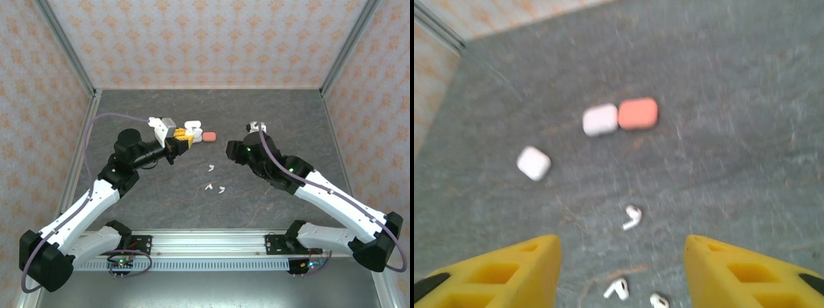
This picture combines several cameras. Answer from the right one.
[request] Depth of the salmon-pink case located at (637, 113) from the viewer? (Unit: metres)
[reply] 0.368 m from the camera.
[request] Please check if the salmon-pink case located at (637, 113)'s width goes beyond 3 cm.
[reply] yes
